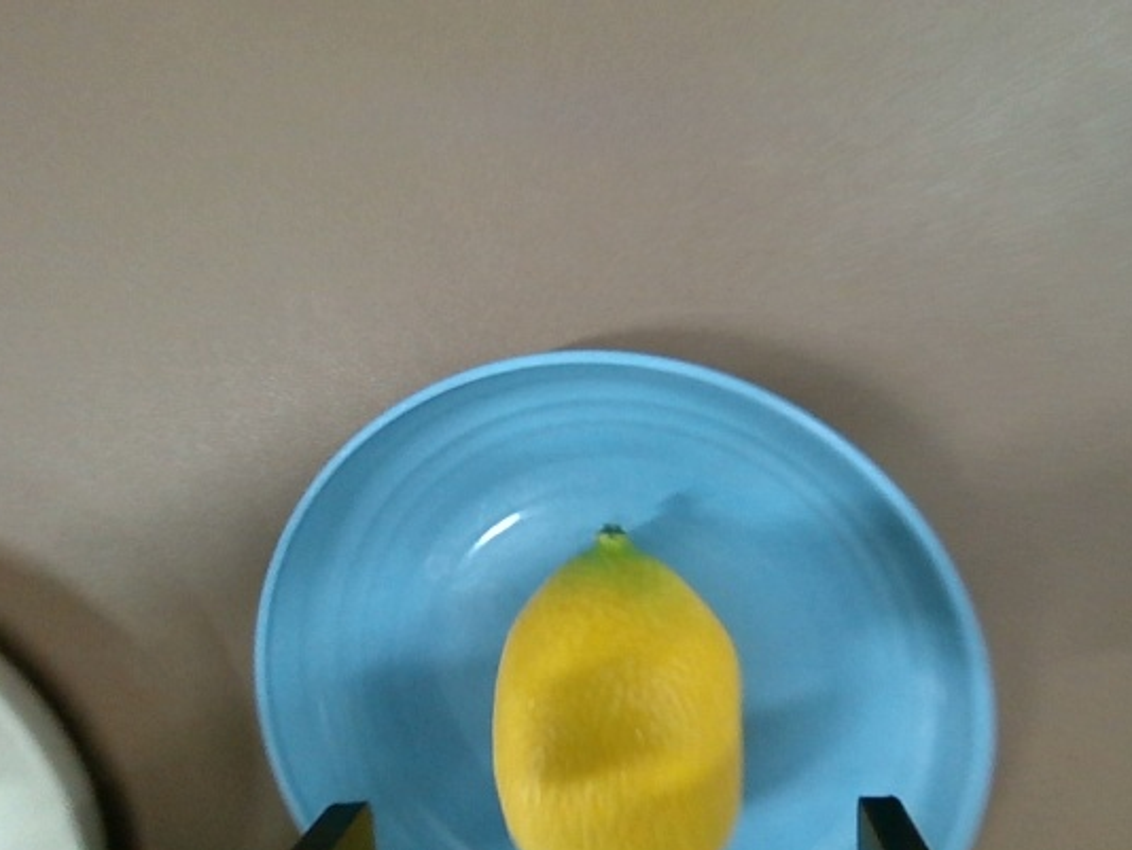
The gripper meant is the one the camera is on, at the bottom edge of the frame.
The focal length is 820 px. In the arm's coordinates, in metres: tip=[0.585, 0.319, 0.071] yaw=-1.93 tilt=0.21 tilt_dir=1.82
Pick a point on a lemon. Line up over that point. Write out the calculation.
Lemon: at (620, 723)
Going straight down, the gripper lands at: (630, 780)
Gap right in the picture ≈ -0.003 m
Gap up in the picture ≈ 0.011 m
Picture right, in the arm's axes = (cos(yaw), sin(yaw)) = (cos(-1.93), sin(-1.93)) = (-0.352, -0.936)
Picture up, in the arm's axes = (-sin(yaw), cos(yaw)) = (0.936, -0.352)
Move = gap right * picture right + gap up * picture up = -0.003 * (-0.352, -0.936) + 0.011 * (0.936, -0.352) = (0.011, -0.001) m
Target = tip + move = (0.585, 0.319) + (0.011, -0.001) = (0.596, 0.318) m
Length of the move = sqrt(0.011^2 + (-0.001)^2) = 0.011 m
Lined up before the move (within 0.02 m)? 0.011 < 0.02, so yes
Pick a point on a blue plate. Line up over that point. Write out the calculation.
Blue plate: at (838, 552)
Going straight down, the gripper lands at: (630, 780)
Gap right in the picture ≈ 0.043 m
Gap up in the picture ≈ 0.035 m
Picture right, in the arm's axes = (cos(yaw), sin(yaw)) = (cos(-1.93), sin(-1.93)) = (-0.352, -0.936)
Picture up, in the arm's axes = (-sin(yaw), cos(yaw)) = (0.936, -0.352)
Move = gap right * picture right + gap up * picture up = 0.043 * (-0.352, -0.936) + 0.035 * (0.936, -0.352) = (0.018, -0.053) m
Target = tip + move = (0.585, 0.319) + (0.018, -0.053) = (0.603, 0.266) m
Length of the move = sqrt(0.018^2 + (-0.053)^2) = 0.056 m
Lined up before the move (within 0.02 m)? 0.056 >= 0.02, so no
